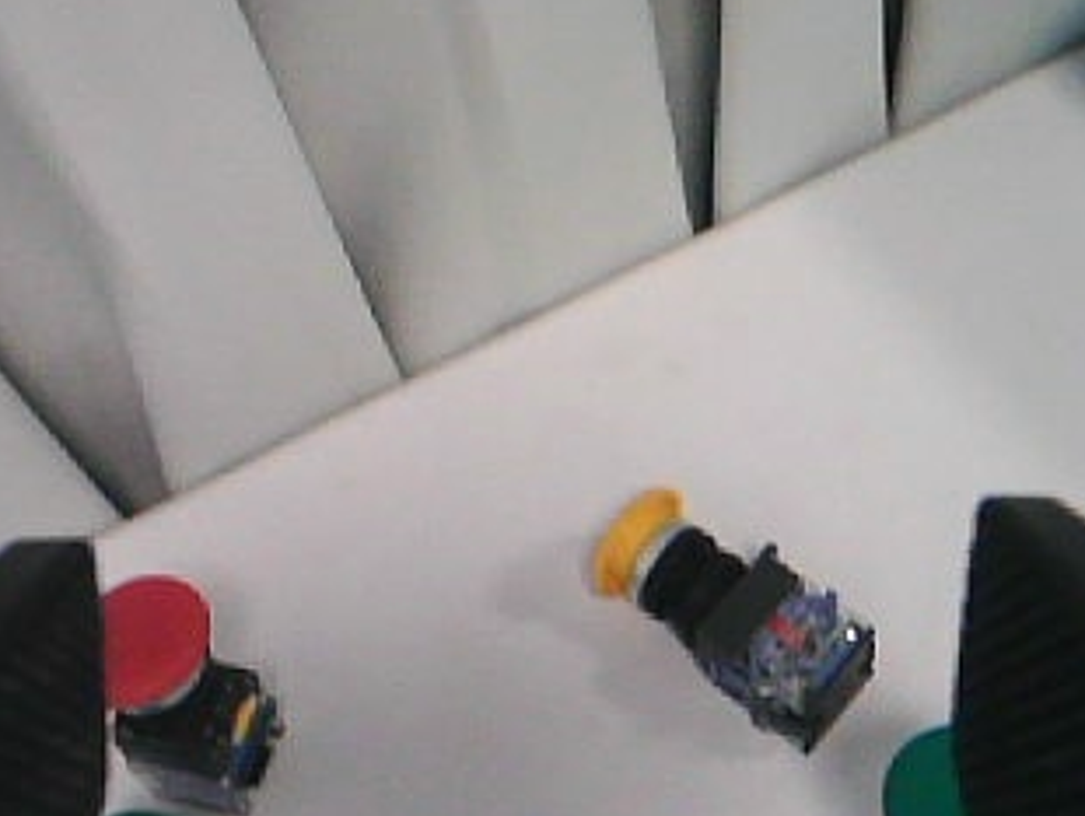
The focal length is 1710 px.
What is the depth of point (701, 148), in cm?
60.6
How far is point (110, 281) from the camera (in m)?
0.493
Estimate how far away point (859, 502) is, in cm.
53.7
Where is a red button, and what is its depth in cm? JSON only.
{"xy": [155, 614], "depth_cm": 46.2}
